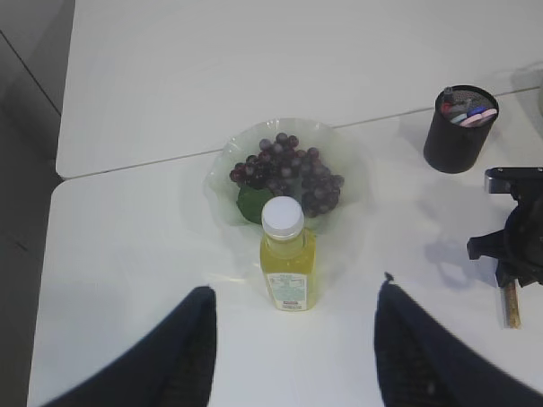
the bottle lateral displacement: 0.4 cm to the left.
